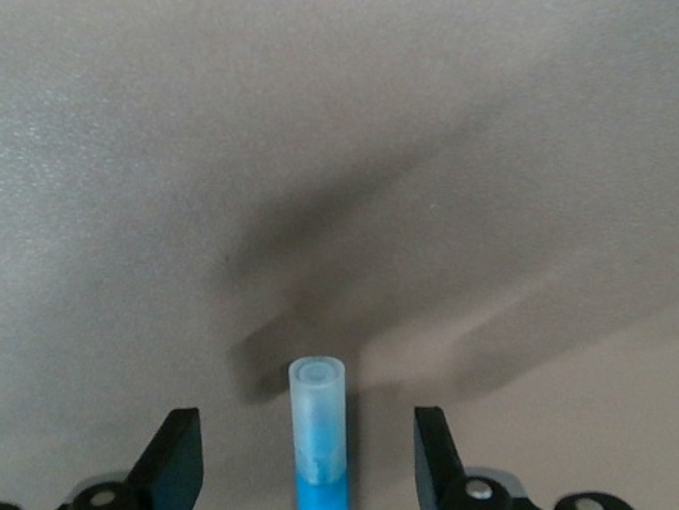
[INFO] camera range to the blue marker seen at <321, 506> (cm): 17.9
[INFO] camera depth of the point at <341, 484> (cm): 18.0
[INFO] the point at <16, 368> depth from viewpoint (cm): 17.4
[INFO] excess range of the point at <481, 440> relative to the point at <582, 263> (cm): 2.5
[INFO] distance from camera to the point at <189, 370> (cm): 17.3
